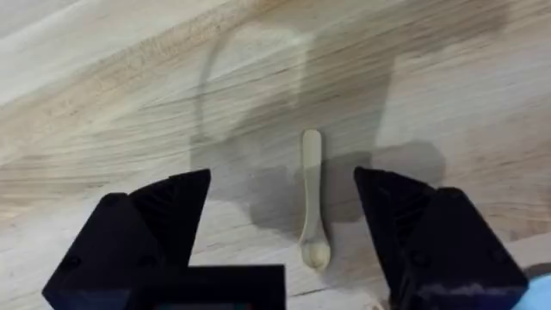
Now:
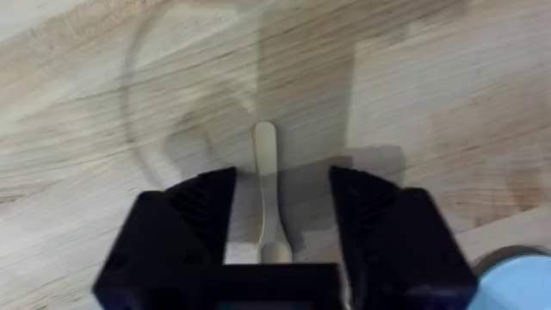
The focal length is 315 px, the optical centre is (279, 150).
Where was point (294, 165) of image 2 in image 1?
[337, 169]
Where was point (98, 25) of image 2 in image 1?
[181, 45]
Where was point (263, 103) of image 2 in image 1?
[311, 113]
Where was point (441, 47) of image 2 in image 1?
[477, 68]
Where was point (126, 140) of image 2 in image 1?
[195, 140]
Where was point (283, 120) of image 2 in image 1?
[329, 129]
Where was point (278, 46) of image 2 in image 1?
[327, 64]
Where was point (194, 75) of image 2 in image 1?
[254, 87]
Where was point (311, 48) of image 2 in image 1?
[356, 67]
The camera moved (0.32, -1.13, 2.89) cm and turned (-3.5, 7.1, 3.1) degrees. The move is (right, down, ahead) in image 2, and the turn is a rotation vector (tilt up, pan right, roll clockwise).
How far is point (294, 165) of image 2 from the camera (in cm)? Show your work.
Match in image 1: (337, 169)
Lens distortion: small
With the camera's turn undone = (337, 169) rotated by (3.5, -7.1, -3.1) degrees = (298, 148)
Disparity in y = 148 − 165 = -17 px
Pixels from centre = 148 − 150 = -2 px
Depth = (focal length × move down − pixels from centre × move ahead) / disparity = (315 × (-1.13) − (-2) × 2.89) / (-17) = (-355.95 − (-5.78)) / (-17) = -350.17 / (-17) = 20.6 cm
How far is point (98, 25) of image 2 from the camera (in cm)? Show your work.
Match in image 1: (181, 45)
Lens distortion: small
With the camera's turn undone = (181, 45) rotated by (3.5, -7.1, -3.1) degrees = (127, 24)
Disparity in x = 127 − 98 = 29 px
Pixels from centre = 127 − 279 = -152 px
Depth = (focal length × move right − pixels from centre × move ahead) / disparity = (315 × 0.32 − (-152) × 2.89) / 29 = (100.8 − (-439.28)) / 29 = 540.08 / 29 = 18.6 cm
